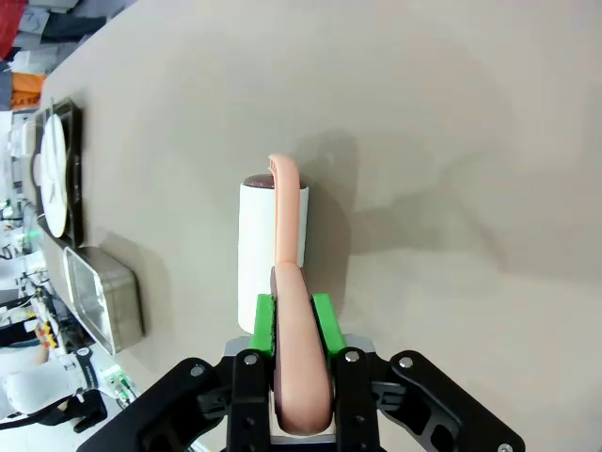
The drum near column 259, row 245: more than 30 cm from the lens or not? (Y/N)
N
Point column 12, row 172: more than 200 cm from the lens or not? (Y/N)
Y
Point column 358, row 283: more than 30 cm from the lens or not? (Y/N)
N
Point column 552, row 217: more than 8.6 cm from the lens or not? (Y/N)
Y
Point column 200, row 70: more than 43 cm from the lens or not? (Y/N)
N
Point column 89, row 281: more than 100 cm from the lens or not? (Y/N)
N
